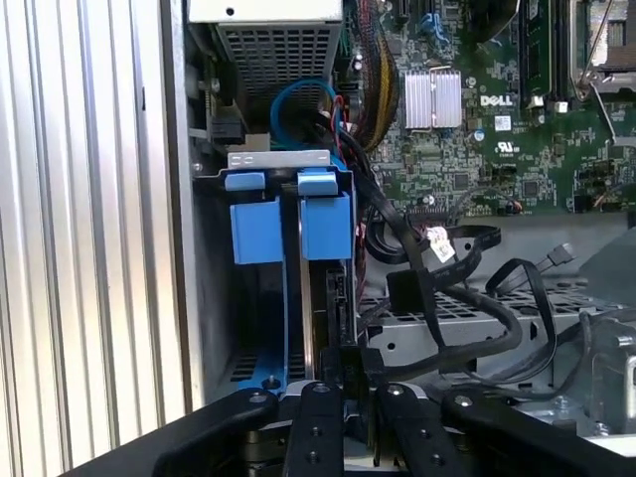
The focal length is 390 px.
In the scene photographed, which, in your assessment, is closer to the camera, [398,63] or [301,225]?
[301,225]

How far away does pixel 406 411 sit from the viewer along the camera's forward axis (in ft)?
0.327

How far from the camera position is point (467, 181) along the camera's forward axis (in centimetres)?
31.0

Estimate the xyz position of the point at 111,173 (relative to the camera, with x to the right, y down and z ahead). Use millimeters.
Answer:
(-172, -58, 324)

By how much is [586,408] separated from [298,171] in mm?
194

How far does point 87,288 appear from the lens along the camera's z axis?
1.071 ft

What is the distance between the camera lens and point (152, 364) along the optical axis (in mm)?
334

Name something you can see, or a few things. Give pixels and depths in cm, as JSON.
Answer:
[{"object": "case wall", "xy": [191, 258], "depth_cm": 15.9}, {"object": "disk", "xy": [325, 228], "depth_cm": 16.8}]

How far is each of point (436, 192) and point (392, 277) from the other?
0.635 ft

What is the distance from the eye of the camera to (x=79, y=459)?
334mm

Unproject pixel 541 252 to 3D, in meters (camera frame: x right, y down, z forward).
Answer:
(0.188, 0.008, 0.329)

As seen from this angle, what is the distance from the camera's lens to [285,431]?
0.336ft

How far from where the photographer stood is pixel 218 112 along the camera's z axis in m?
0.189

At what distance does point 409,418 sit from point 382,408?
0.012m

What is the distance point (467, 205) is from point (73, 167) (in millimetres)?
322

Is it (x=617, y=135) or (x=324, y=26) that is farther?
(x=617, y=135)

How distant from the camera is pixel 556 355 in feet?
0.745

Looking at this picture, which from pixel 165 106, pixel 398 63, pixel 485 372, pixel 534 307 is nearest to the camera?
pixel 485 372
